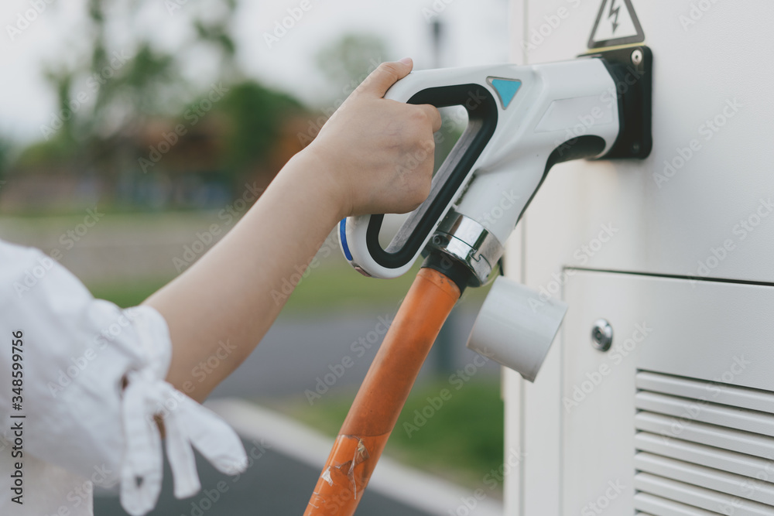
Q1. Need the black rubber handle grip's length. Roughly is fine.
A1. approximately 15 cm

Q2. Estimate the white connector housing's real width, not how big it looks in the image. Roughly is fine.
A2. approximately 6 cm

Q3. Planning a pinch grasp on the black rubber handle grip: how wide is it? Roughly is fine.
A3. approximately 7 cm

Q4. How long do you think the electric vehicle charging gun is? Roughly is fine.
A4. approximately 28 cm

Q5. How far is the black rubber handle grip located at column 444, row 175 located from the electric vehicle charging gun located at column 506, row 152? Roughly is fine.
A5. approximately 5 cm

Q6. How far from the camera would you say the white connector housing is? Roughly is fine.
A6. approximately 83 cm

